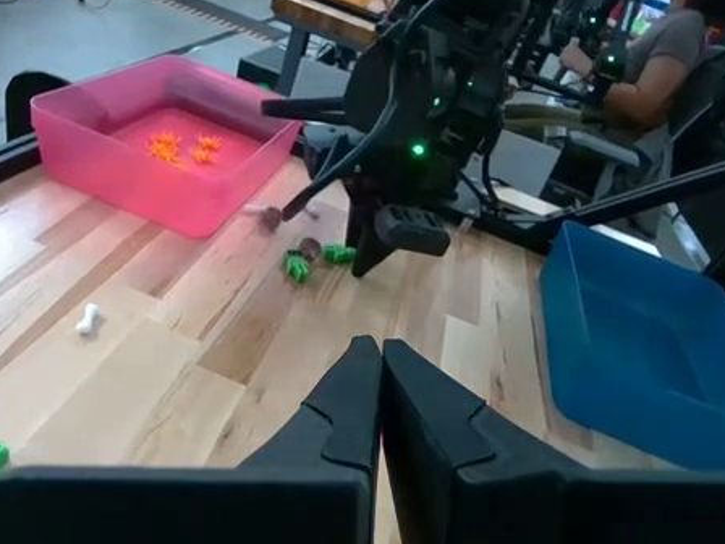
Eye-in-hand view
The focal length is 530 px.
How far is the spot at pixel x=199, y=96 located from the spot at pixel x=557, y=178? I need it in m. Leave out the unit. 1.504
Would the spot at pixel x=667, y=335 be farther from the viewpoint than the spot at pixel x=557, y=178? Nope.
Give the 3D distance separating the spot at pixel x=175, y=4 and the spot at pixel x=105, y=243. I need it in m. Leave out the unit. 4.771
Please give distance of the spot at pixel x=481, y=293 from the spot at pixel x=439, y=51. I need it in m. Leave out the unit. 0.272
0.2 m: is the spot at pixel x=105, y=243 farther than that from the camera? Yep.
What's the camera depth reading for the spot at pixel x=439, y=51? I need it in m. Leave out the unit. 0.350
